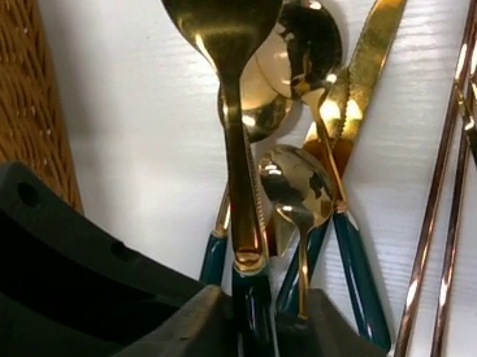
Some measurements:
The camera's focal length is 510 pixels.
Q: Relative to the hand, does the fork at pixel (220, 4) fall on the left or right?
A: left
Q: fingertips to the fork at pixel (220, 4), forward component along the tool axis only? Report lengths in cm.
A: 5.2 cm
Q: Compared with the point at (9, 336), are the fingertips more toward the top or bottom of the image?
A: top
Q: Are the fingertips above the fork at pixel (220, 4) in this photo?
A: no
